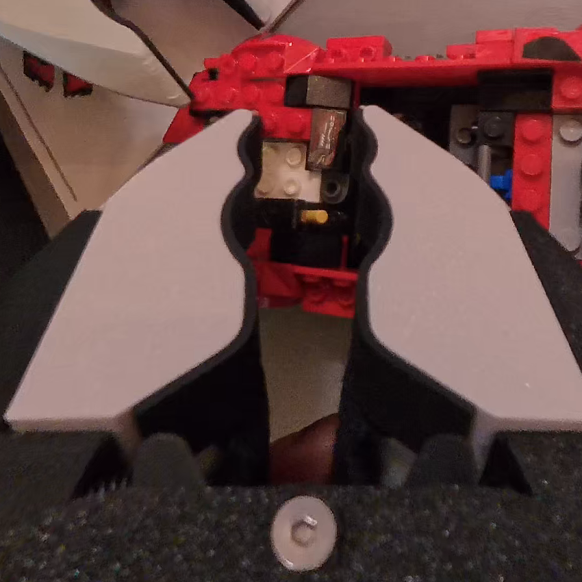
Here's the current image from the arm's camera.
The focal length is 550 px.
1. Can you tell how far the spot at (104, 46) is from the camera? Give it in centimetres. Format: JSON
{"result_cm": 12.9}
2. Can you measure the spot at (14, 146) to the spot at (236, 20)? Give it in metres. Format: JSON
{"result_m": 0.108}
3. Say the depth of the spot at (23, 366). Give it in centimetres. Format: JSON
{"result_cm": 7.4}
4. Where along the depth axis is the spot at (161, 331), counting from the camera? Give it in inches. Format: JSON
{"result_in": 3.1}
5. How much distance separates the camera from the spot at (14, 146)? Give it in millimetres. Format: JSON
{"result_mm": 215}
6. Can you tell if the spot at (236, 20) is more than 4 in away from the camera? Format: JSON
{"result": true}
